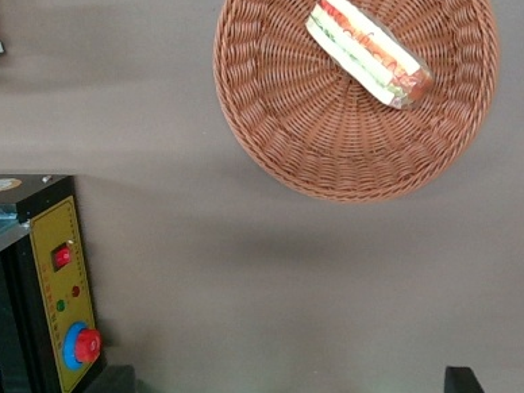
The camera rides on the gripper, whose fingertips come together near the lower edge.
If we only count the gripper's forward direction, how far is the sandwich at (x=366, y=43) from the fingertips? A rough figure will do. Use a full sentence. The remaining forward travel before the fingers are even with the sandwich at (x=366, y=43) is 36 cm.
In the wrist camera's image, what's the vertical gap between the sandwich at (x=366, y=43) and the gripper's pointing direction? A rough figure will do. Use a full sentence. In the gripper's frame, the sandwich at (x=366, y=43) sits relative to its pointing line, up or down, at 15 cm up.
How far is the sandwich at (x=366, y=43) displaced sideways from the gripper fingers? A rough figure will do. Use a full sentence. Centering the tool tip on the sandwich at (x=366, y=43) calls for a sideways translation of 5 cm right.
